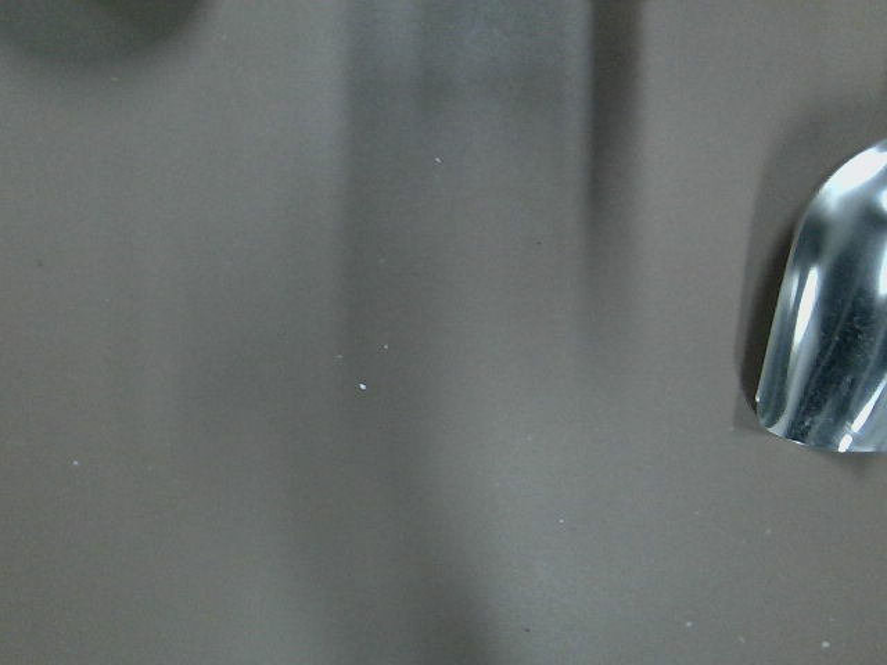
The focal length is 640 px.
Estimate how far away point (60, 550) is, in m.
0.329
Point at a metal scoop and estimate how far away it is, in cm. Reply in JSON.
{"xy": [821, 398], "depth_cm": 29.7}
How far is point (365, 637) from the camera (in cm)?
32.4
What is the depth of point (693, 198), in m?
0.311
